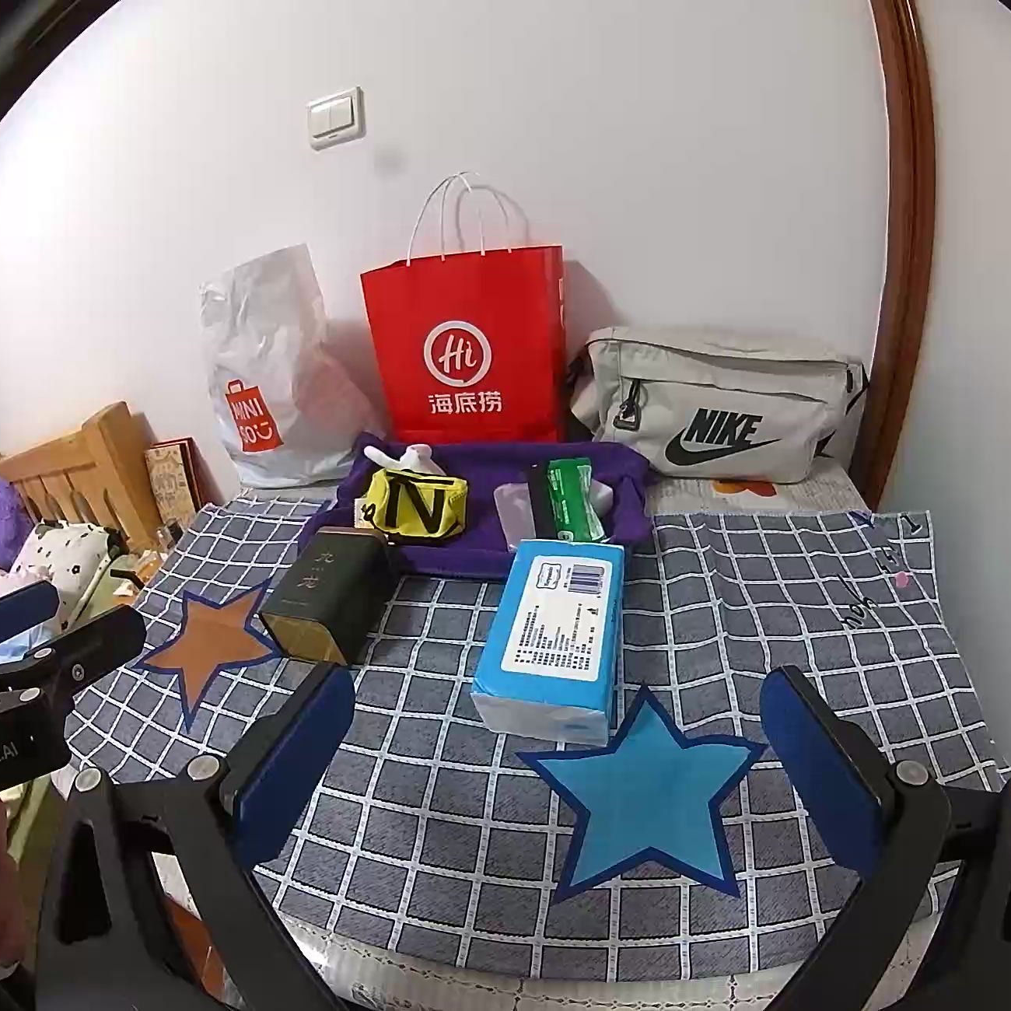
The blue tissue pack: how wide? Use a full sentence. The estimated width of the blue tissue pack is 9.3 cm.
closer to camera: the checked cloth or the blue tissue pack? Use a full sentence. Comparing how far the checked cloth and the blue tissue pack are from the camera, the nearer is the blue tissue pack.
What's farther from the viewpoint: the yellow pouch or the blue star? Use a full sentence. Comparing how far the yellow pouch and the blue star are from the camera, the farther is the yellow pouch.
